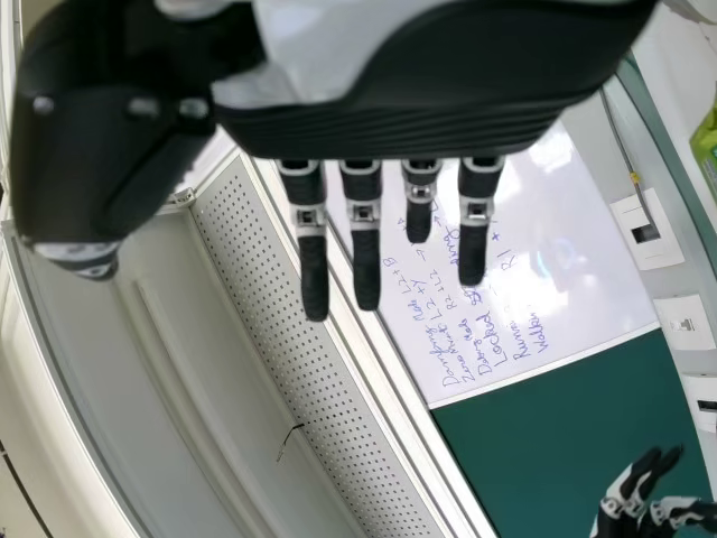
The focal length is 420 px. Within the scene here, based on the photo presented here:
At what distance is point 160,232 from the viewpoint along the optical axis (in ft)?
2.797

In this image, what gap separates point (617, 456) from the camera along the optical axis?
0.621 meters

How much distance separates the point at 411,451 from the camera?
0.803 metres

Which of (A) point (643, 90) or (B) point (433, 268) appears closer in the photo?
(A) point (643, 90)

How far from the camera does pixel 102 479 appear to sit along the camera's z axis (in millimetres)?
565

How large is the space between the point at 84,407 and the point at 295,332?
0.435m

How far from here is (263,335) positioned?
35.90 inches

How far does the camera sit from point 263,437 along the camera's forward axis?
854 millimetres

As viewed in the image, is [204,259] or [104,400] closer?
[104,400]

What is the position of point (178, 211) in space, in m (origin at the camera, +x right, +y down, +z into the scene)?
(-0.471, -0.136, 0.909)

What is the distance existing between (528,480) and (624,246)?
0.469 m

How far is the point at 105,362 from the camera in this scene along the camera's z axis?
2.172ft

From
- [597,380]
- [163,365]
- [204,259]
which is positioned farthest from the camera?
[204,259]

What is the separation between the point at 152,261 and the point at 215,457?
42.2 cm

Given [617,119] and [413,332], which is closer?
[617,119]

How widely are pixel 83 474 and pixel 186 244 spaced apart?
0.547 meters

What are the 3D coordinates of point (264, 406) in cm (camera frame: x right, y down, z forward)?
(-26.1, 30.3, 89.1)

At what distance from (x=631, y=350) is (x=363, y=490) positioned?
0.660 metres

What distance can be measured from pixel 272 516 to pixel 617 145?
90.9 cm

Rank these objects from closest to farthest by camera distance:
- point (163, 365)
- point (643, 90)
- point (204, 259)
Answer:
point (643, 90), point (163, 365), point (204, 259)

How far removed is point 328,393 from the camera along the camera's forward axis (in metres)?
0.865

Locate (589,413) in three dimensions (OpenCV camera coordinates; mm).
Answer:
(343, 237, 630)

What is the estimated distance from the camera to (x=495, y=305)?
0.671m
